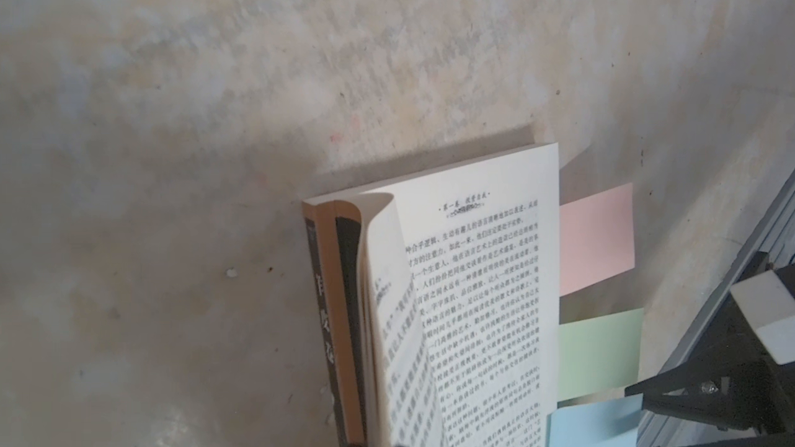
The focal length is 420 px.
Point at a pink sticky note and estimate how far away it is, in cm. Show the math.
Location: (599, 217)
Edges: (594, 194), (597, 281)
Span in pixels = sqrt((597 - 594)^2 + (281 - 194)^2) = 87 px
Real span: about 4.9 cm
Distance from the camera = focal length * real span / span in pixels = 420 * 4.9 / 87 = 23.7 cm
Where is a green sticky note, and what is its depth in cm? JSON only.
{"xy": [599, 344], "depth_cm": 25.2}
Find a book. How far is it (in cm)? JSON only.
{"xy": [433, 248], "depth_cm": 17.7}
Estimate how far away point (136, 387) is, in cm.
13.4
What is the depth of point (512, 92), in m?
0.213
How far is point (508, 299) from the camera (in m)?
0.206
